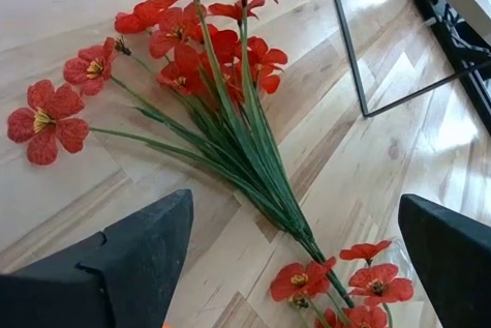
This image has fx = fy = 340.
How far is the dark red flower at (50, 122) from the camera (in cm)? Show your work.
Actual size ≈ 3.1 cm
Edge pixels: (30, 140), (79, 97)
Size in the image = √((79 − 30)² + (140 − 97)²) = 65 px
Depth = focal length × actual size ÷ size in the image = 340 × 3.1 ÷ 65 = 16.2 cm
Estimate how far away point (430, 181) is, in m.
0.440
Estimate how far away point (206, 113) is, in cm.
21.6
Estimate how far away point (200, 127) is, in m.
0.218
